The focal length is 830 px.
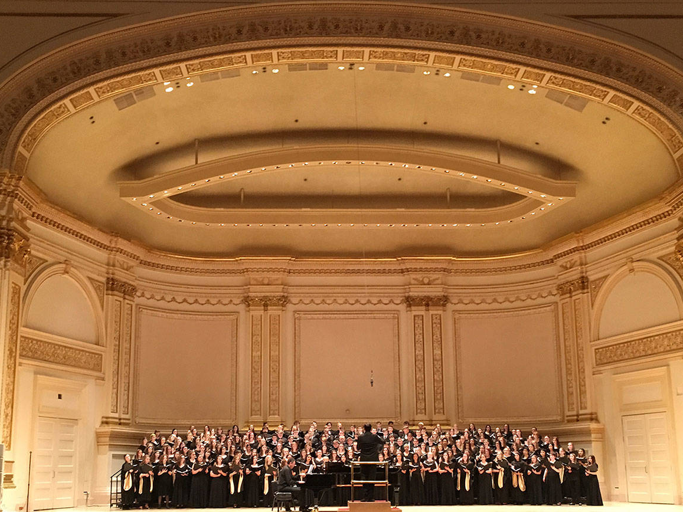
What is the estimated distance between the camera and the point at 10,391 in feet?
37.6

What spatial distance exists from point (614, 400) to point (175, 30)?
10407 mm

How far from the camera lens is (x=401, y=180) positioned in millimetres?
17323

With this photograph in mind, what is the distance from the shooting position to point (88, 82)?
1153cm

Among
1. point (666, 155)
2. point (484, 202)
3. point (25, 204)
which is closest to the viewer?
point (25, 204)

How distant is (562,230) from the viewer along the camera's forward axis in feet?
57.8

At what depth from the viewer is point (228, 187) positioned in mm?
17534

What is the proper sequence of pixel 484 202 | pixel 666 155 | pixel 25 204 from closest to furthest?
pixel 25 204, pixel 666 155, pixel 484 202

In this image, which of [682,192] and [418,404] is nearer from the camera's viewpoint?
[682,192]

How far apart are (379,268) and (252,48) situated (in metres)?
8.08

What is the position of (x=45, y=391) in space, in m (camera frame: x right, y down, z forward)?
(-5.10, 2.33, 14.47)

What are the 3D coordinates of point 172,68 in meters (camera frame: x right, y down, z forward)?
(-2.37, -2.63, 11.73)

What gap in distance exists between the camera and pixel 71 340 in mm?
15042

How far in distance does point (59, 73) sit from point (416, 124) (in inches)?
246

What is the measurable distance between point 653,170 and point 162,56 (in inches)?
343

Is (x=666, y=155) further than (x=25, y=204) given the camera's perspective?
Yes

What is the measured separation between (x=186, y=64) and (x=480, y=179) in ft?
18.1

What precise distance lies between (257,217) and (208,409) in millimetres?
4264

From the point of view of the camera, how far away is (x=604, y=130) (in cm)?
1426

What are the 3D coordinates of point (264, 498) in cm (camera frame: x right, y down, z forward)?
(-134, 425, 1467)

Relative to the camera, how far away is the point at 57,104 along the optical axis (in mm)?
11571

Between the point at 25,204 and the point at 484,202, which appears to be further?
the point at 484,202

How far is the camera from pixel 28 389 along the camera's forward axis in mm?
13963
